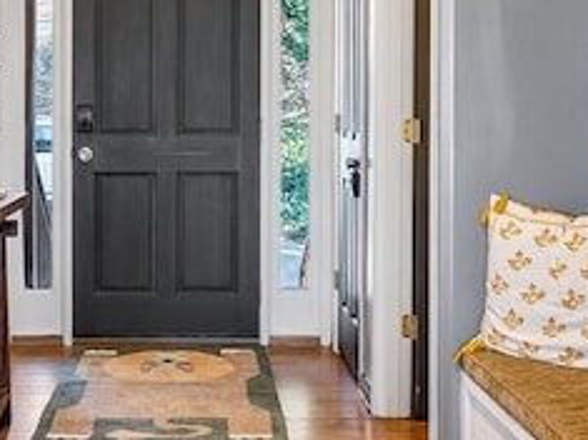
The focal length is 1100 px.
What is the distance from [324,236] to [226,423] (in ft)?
5.17

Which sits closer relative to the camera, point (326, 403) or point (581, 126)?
point (581, 126)

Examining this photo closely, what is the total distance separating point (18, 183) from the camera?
17.1 ft

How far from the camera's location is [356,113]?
466cm

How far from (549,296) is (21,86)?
311 centimetres

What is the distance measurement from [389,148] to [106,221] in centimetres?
174

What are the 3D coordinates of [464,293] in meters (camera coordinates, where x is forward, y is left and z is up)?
(3.11, -0.46, -0.20)

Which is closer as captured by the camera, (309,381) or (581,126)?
(581,126)

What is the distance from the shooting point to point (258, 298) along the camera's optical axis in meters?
5.45

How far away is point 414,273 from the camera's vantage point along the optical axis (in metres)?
4.25

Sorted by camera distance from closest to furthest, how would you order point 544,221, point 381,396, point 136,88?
point 544,221 → point 381,396 → point 136,88

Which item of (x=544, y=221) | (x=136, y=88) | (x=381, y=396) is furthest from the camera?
(x=136, y=88)

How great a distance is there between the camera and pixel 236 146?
5.36 metres

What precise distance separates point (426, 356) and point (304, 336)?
1.33m

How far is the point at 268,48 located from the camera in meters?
5.32

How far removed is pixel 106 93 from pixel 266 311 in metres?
1.32

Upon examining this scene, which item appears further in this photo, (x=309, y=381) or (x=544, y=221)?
(x=309, y=381)

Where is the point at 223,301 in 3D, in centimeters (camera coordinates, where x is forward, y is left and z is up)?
(545, 35, -40)

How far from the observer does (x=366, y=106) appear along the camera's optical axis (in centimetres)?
443

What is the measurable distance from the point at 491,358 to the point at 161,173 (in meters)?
2.74

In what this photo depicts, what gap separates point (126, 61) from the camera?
526 centimetres

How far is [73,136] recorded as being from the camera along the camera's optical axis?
5.27 metres

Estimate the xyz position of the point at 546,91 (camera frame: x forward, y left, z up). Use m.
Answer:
(3.07, -0.68, 0.36)
